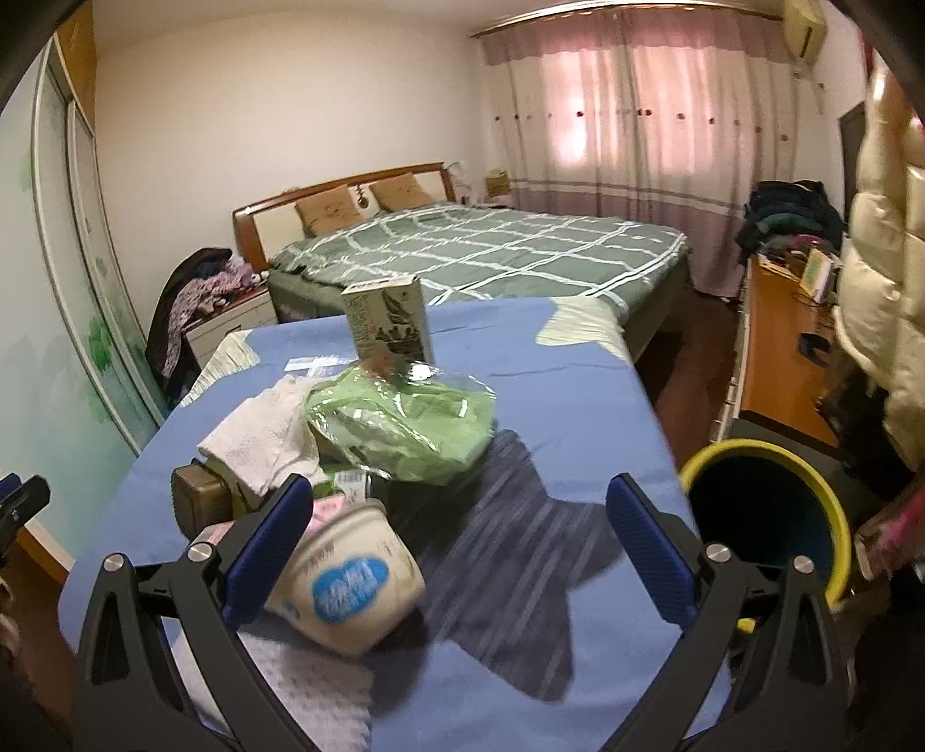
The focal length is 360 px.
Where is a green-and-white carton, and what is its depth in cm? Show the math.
Location: (388, 319)
Edge pixels: (350, 331), (426, 318)
Apparent size = sqrt((426 - 350)**2 + (331 - 318)**2) = 77 px
Physical size ~ 7.8 cm
Depth = focal length * physical size / apparent size = 360 * 7.8 / 77 = 36.5 cm
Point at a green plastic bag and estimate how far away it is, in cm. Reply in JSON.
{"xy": [399, 417], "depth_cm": 26.1}
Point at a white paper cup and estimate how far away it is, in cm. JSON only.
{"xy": [353, 585], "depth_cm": 13.7}
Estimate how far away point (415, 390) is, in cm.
30.5
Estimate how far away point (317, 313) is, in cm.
153.0
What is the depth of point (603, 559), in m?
0.197
